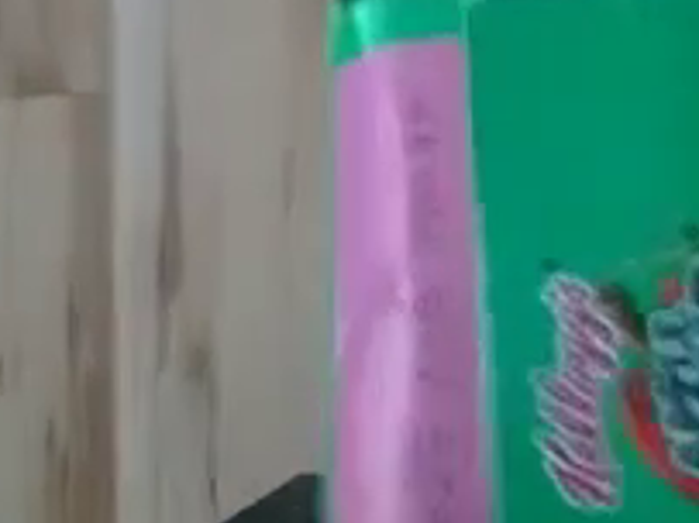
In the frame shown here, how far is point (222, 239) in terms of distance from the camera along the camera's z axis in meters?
0.21

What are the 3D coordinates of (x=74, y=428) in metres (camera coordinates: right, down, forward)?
(-0.048, 0.030, 0.204)

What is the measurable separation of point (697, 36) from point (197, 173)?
5.52 inches

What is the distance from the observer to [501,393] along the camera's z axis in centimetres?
8.2

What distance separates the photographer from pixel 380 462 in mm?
83

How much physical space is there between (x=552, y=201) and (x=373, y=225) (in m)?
0.01

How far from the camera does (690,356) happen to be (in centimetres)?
8.2

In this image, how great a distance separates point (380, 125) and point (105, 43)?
15.2 cm

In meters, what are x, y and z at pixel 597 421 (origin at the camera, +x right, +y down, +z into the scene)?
(0.018, 0.012, 0.080)

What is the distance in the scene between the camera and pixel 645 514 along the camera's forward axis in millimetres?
78

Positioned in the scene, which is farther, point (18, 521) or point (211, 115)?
point (211, 115)

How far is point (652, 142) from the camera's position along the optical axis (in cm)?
8.8

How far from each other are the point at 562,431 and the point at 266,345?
0.421 ft

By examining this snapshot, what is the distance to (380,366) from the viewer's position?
8.6 cm

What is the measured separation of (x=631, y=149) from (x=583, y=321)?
15 mm

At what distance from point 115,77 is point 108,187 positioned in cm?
2.3

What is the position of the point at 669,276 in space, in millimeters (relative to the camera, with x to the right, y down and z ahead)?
(25, 1, 84)

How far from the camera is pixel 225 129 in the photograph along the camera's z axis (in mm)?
222

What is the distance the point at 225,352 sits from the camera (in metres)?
0.21
